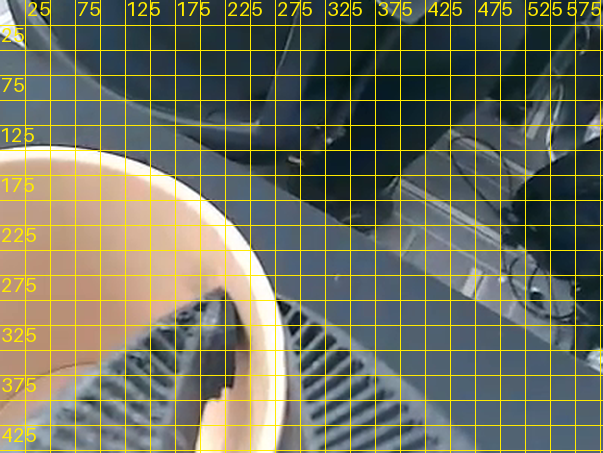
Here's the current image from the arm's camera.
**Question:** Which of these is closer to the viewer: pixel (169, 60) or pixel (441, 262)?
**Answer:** pixel (169, 60)

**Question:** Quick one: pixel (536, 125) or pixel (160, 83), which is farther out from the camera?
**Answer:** pixel (536, 125)

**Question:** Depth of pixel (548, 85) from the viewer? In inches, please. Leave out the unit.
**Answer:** 40.2

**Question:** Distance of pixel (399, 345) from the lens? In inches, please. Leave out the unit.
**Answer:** 15.7

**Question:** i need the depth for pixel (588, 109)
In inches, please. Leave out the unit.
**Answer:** 38.9

